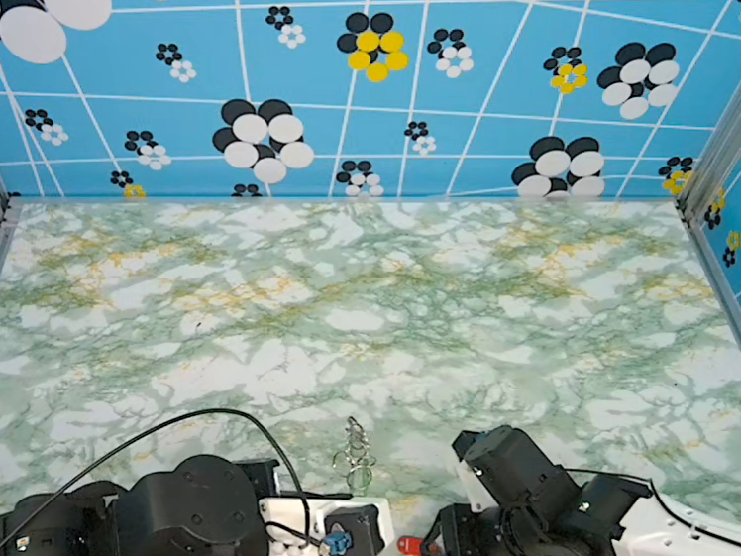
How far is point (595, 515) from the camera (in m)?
0.612
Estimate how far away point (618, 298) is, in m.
1.100
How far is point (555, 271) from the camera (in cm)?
113.1
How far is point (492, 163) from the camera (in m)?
1.214
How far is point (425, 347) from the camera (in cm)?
104.6
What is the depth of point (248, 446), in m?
0.948
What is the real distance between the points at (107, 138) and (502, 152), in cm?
64.2
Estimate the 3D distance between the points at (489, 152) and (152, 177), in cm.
56.0
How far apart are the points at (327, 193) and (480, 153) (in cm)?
26.4
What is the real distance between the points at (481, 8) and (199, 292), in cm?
57.2
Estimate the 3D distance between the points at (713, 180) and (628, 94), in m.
0.230
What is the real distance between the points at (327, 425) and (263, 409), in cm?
8.9
